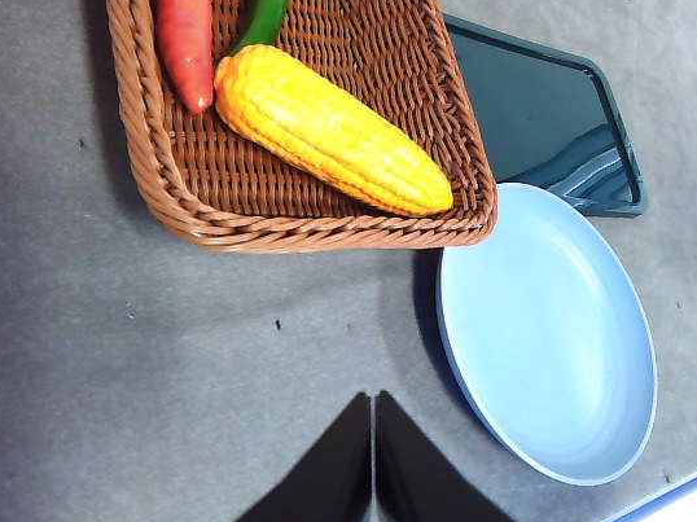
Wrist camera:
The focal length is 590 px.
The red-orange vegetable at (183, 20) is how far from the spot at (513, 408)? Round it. Around 29 centimeters.
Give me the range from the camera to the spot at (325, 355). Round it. Around 31 centimeters.
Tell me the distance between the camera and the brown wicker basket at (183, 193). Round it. Around 24 centimeters.
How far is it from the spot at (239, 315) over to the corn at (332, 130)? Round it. Around 10 centimeters.
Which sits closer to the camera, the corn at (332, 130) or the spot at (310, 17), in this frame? The corn at (332, 130).
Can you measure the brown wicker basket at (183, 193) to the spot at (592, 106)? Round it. Around 45 centimeters.
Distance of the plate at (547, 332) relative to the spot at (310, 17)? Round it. Around 26 centimeters.
